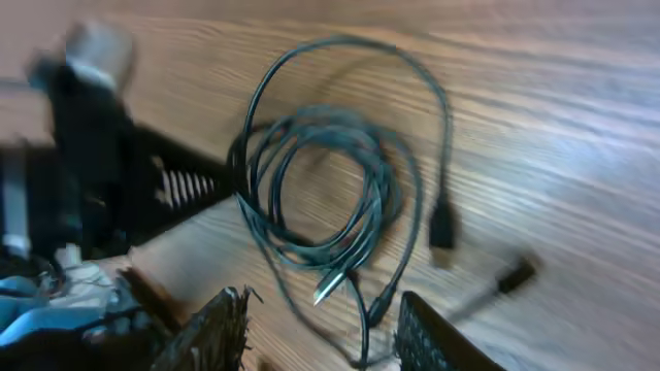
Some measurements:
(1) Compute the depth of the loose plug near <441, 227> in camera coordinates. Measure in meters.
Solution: About 0.223 meters
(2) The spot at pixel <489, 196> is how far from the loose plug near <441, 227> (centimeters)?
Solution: About 3.6 centimeters
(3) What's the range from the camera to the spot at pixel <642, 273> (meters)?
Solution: About 0.163 meters
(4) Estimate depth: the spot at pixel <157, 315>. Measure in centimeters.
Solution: About 40.6 centimeters
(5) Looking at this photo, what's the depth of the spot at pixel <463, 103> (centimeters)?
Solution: About 21.6 centimeters
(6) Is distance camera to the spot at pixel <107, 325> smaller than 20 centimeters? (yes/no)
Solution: No
